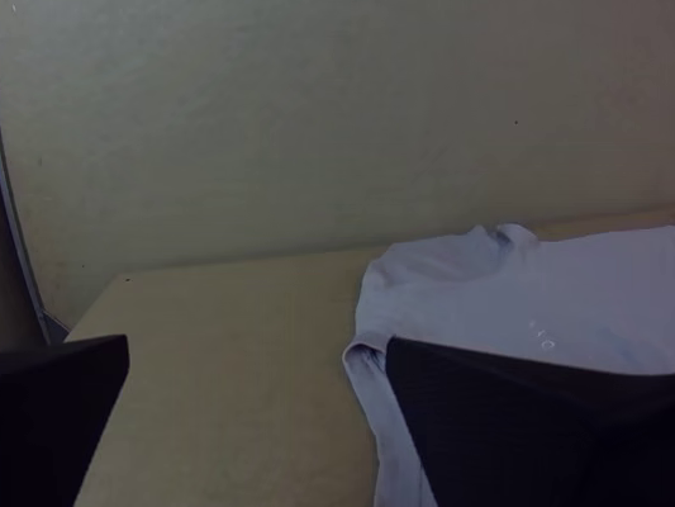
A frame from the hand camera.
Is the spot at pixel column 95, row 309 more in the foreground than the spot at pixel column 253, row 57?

yes

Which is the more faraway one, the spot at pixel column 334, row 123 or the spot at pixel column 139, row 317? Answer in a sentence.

The spot at pixel column 334, row 123, it's more distant.

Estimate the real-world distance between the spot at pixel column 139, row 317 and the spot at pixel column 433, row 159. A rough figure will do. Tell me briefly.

About 414 mm apart.

